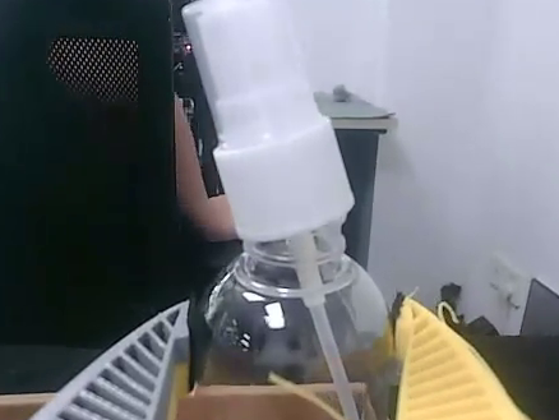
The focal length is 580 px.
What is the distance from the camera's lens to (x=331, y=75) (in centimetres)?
161.0

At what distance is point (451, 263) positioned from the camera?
5.154ft

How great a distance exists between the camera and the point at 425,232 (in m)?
1.576

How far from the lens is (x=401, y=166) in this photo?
155.3 centimetres

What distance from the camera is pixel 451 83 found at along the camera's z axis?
1430mm

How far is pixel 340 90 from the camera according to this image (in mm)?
1613

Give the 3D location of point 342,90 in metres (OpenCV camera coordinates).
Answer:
(0.175, -0.332, 1.611)

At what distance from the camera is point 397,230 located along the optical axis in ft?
5.233

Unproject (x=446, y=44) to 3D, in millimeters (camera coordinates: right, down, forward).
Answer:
(405, -403, 1420)

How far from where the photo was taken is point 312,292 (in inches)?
4.17

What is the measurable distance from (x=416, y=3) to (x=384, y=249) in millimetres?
646

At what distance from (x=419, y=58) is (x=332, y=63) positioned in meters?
0.243

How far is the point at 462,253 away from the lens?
1.542 metres

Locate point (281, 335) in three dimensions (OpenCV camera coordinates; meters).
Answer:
(0.000, 0.023, 0.107)
